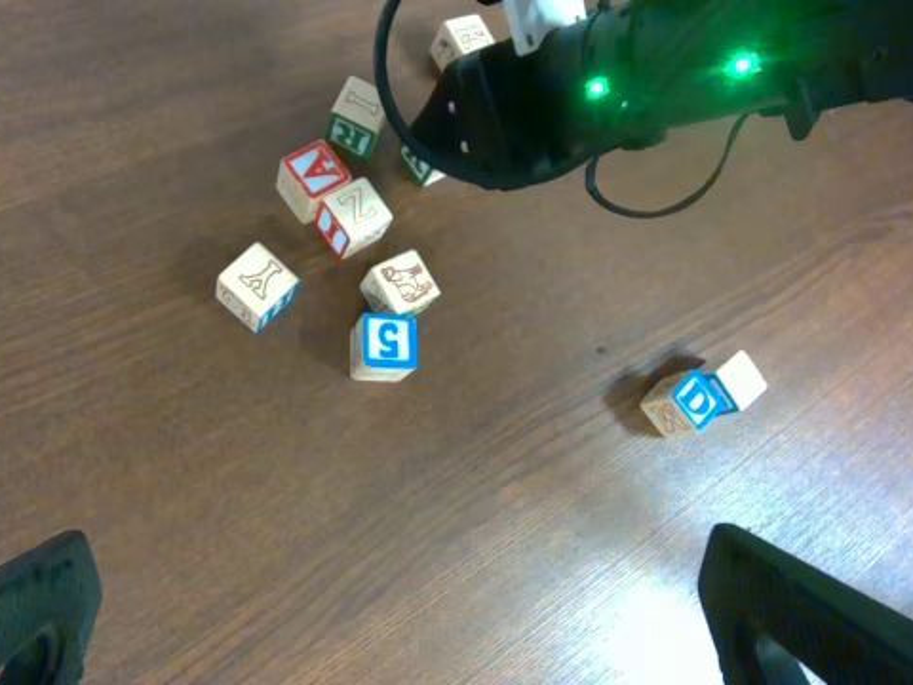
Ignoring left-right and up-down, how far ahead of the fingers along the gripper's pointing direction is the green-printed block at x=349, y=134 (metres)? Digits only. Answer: 0.319
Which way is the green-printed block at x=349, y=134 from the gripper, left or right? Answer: left
